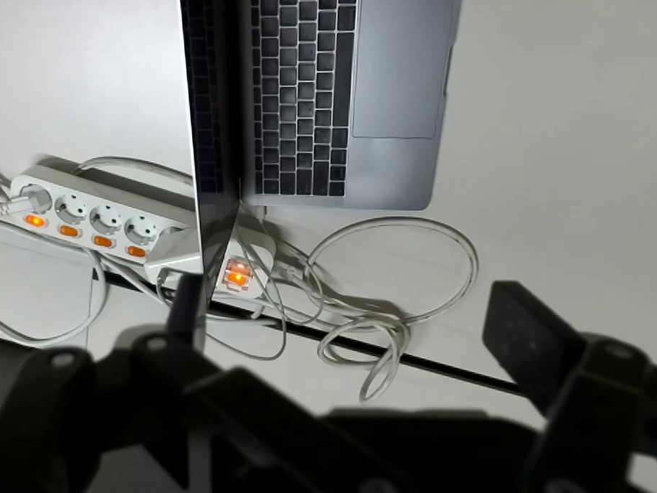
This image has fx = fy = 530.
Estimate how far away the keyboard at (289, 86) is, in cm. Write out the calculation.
Physical size ≈ 9.8 cm
Endpoints: (254, 86), (350, 86)
Apparent size = 350 - 254 = 96 px
Depth = focal length * physical size / apparent size = 530 * 9.8 / 96 = 54.1 cm
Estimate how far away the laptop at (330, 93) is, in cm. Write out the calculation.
Physical size ≈ 20.8 cm
Endpoints: (240, 93), (445, 93)
Apparent size = 445 - 240 = 205 px
Depth = focal length * physical size / apparent size = 530 * 20.8 / 205 = 53.8 cm
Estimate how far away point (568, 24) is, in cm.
48.7
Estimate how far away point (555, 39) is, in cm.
49.5
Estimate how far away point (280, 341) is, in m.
0.722
